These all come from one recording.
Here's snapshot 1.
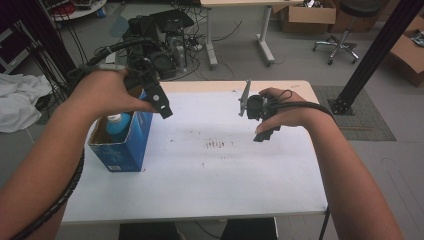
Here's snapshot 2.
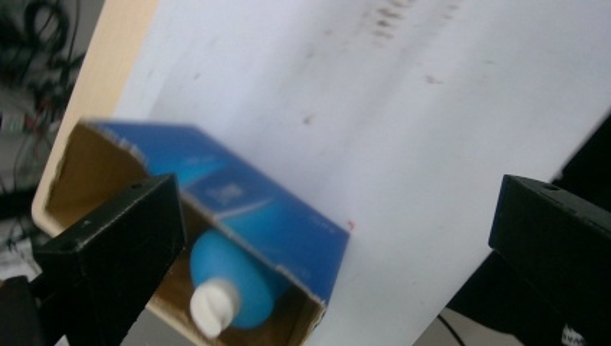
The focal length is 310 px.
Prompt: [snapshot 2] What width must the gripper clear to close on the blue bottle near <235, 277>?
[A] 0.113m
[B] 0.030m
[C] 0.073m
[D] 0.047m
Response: [C]

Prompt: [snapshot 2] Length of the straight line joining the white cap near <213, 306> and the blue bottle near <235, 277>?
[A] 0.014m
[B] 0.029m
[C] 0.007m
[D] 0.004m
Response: [B]

